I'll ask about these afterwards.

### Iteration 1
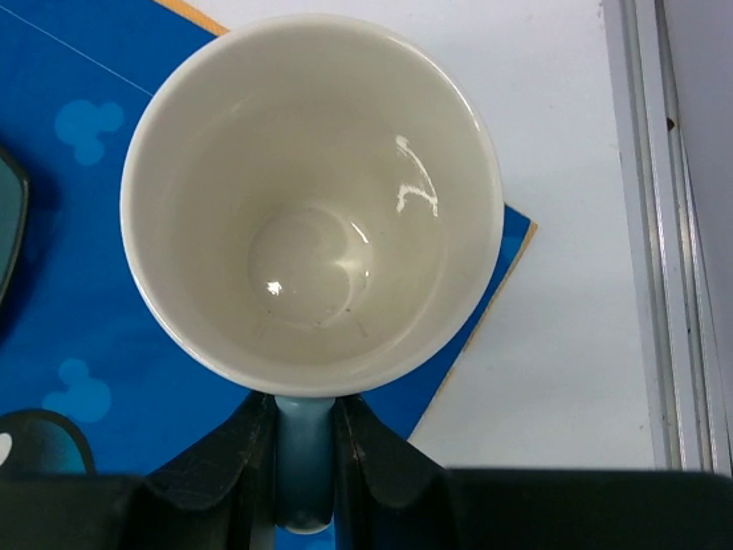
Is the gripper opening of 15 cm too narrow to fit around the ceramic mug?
no

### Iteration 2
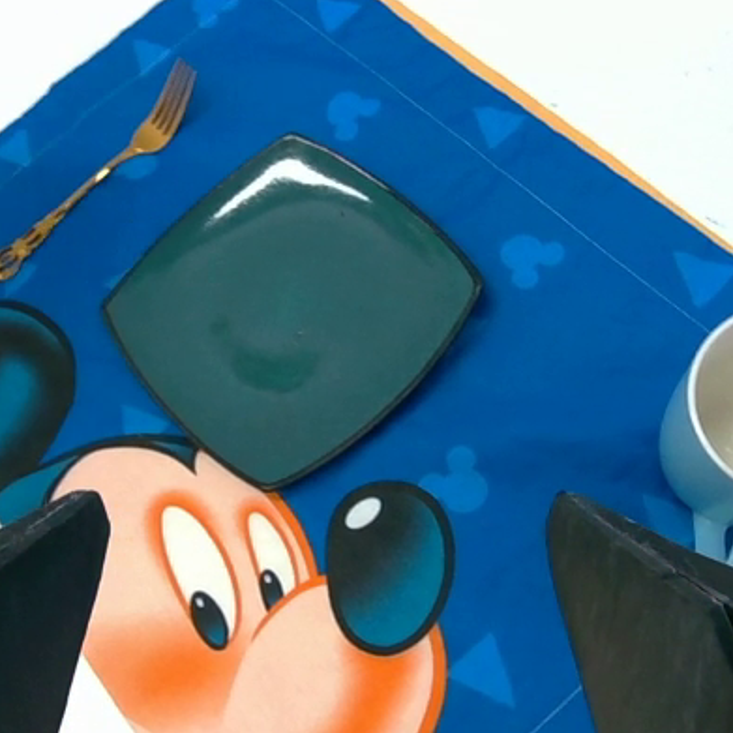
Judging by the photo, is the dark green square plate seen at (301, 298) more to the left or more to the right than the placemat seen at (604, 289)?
left
